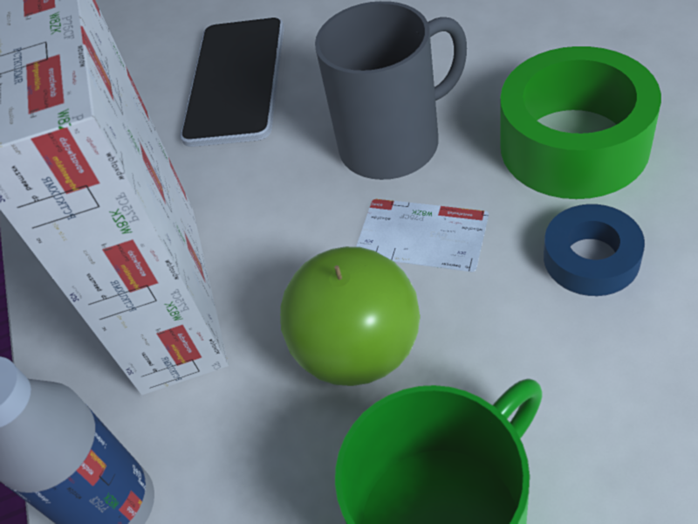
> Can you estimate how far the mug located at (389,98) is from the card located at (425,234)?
Approximately 3.8 in.
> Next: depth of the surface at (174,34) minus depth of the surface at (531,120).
The surface at (174,34) is 8.3 in farther back.
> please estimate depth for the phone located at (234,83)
That's 26.4 in.
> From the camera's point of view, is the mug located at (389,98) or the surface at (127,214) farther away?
The mug located at (389,98) sits farther back.
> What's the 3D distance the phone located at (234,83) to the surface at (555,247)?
Around 12.6 in.
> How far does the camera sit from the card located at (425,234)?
Approximately 21.5 in.
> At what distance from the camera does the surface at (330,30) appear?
21.7 in from the camera.
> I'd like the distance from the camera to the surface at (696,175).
That's 21.4 in.
